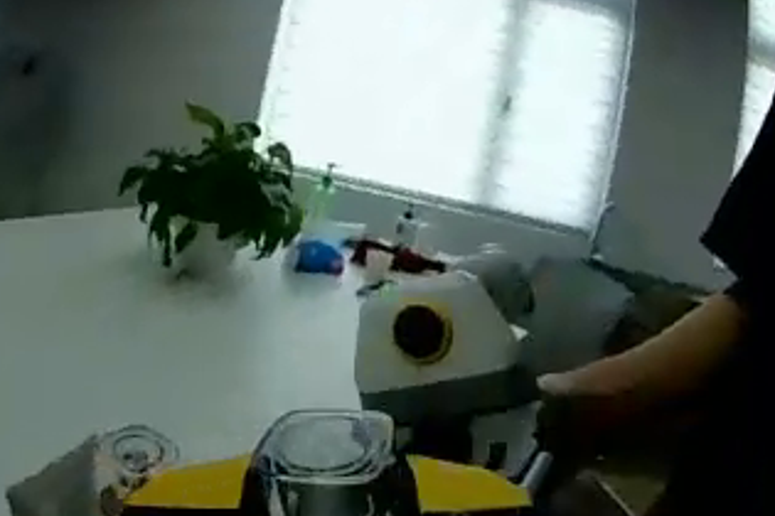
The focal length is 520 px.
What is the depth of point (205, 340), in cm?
79.5
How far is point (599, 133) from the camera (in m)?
2.215
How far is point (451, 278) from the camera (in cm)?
22.2
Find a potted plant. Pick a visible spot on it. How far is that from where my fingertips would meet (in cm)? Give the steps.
Where the fingertips would meet: at (319, 424), depth ≈ 12.4 cm
Potted plant: at (212, 200), depth ≈ 102.9 cm
Forward = object depth - fingertip depth = 102.9 - 12.4 = 90.5 cm
Right of the fingertips ≈ -23.2 cm
Down from the fingertips ≈ -9.8 cm
Distance = √(forward² + right² + down²) = √(90.5² + (-23.2)² + (-9.8)²) = 93.9 cm
